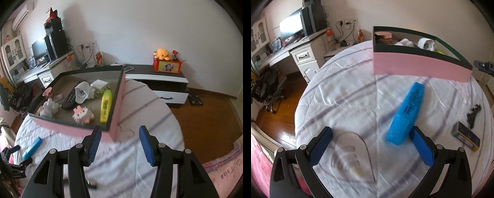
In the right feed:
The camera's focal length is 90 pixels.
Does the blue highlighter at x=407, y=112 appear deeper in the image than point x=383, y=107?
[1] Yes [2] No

2

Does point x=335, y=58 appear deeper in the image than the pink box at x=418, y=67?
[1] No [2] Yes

2

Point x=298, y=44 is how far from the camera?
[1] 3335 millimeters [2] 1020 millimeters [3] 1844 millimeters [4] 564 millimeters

4

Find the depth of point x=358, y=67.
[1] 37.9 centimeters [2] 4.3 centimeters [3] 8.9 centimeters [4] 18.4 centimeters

4

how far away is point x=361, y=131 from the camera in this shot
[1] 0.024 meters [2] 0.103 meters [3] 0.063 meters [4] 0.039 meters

2

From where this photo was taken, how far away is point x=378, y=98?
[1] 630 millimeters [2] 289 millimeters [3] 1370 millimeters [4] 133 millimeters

4

